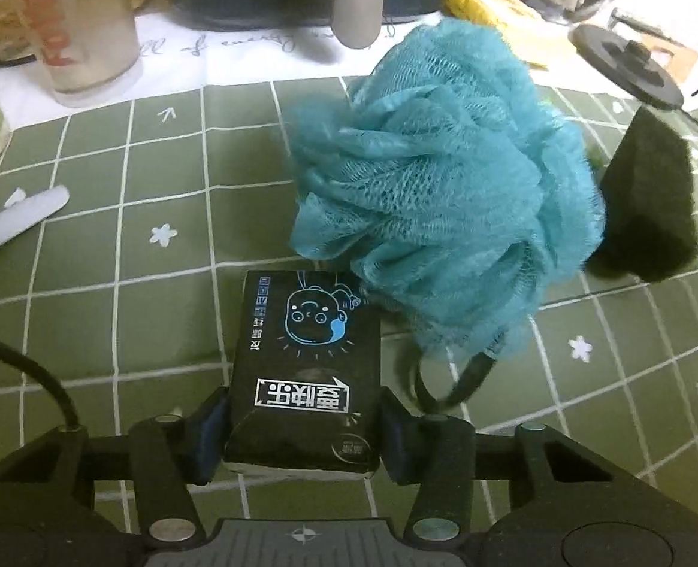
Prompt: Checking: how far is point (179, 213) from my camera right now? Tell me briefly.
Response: Approximately 21.4 cm.

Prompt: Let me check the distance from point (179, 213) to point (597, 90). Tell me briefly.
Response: They're about 38.2 cm apart.

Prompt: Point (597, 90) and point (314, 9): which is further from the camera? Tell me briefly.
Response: Point (597, 90), I'd say.

